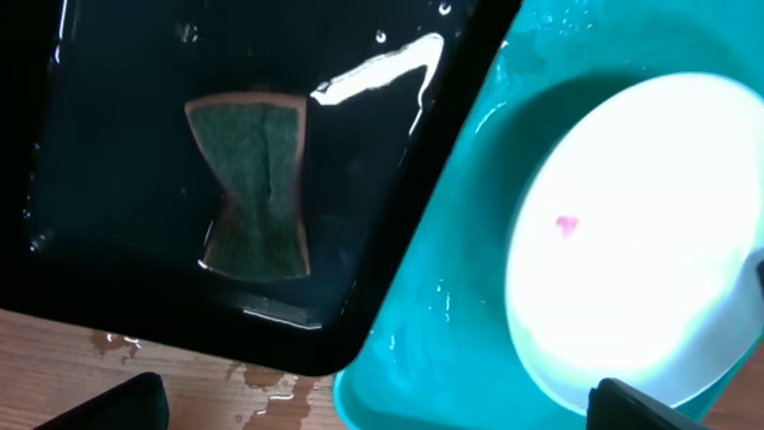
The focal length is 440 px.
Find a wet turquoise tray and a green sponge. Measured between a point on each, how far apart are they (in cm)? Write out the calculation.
Wet turquoise tray: at (438, 394), depth ≈ 30.6 cm
Green sponge: at (247, 125), depth ≈ 19.6 cm
Offset across the image ≈ 18.8 cm
Depth offset = 30.6 − 19.6 = 11.0 cm
Straight-line distance = √(offset across the image² + depth offset²) = √(18.8² + 11.0²) = 21.8 cm
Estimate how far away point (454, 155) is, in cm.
24.3
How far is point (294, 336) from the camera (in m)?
0.26
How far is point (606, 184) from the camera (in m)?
0.25
